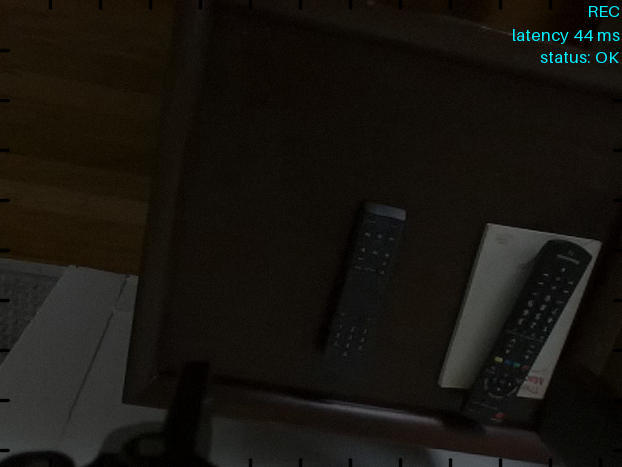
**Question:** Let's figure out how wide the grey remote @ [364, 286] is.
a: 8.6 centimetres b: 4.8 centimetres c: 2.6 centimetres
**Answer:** b

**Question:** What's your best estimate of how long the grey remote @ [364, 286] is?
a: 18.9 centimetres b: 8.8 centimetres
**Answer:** a

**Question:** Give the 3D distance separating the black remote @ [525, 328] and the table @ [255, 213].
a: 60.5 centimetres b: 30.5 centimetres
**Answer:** b

